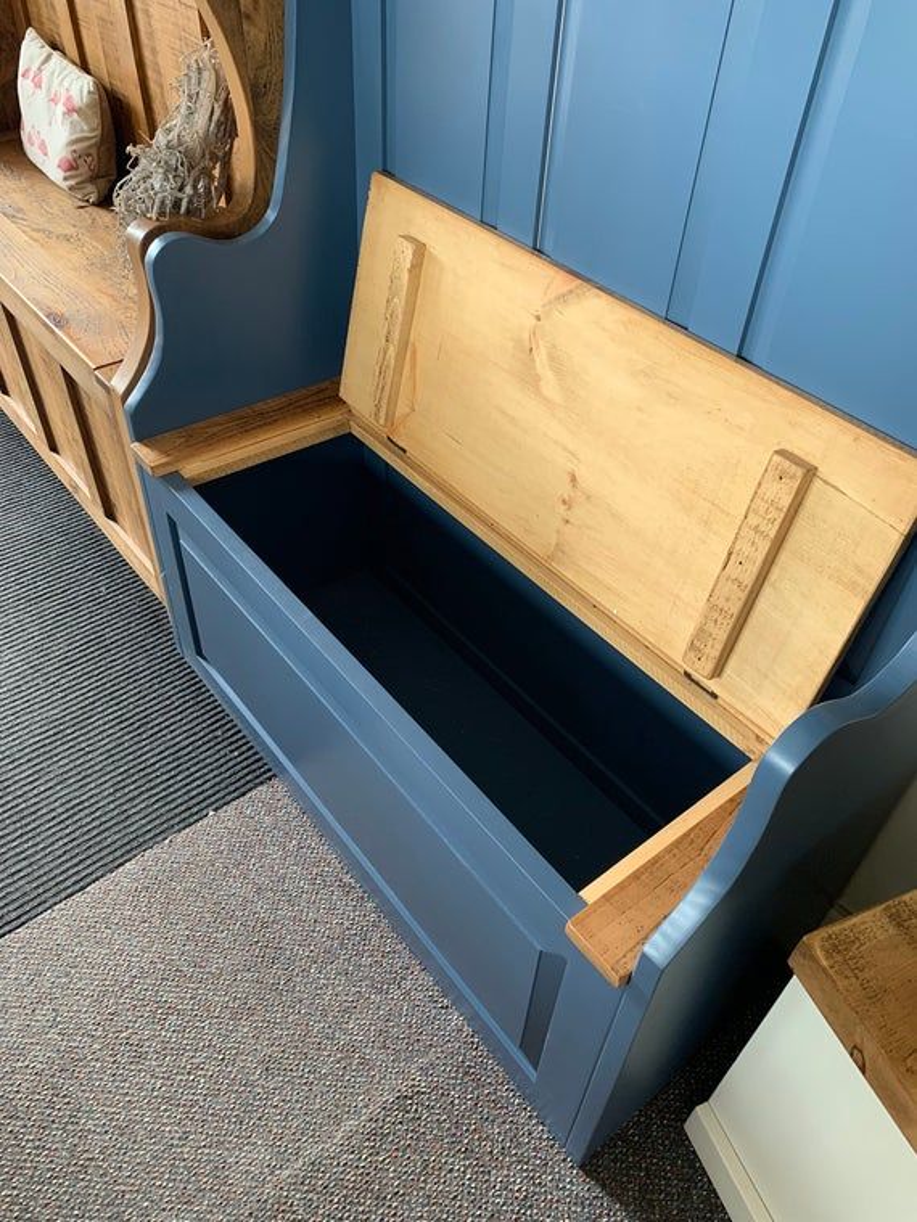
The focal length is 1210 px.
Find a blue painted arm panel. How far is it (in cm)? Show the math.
Pixel: (761, 880)
Endpoints: (568, 1145), (916, 634)
Span in the image = sqrt((916 - 568)**2 + (1145 - 634)**2) = 618 px
Actual span ~ 68.2 cm
Distance = focal length * actual span / span in the image = 1210 * 68.2 / 618 = 133.5 cm
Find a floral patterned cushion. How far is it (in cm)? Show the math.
Pixel: (65, 121)
Endpoints: (29, 29), (97, 203)
Span in the image = sqrt((97 - 29)**2 + (203 - 29)**2) = 187 px
Actual span ~ 37.0 cm
Distance = focal length * actual span / span in the image = 1210 * 37.0 / 187 = 239.4 cm
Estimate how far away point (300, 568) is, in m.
2.17
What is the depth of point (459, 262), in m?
1.71
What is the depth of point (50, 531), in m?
2.54
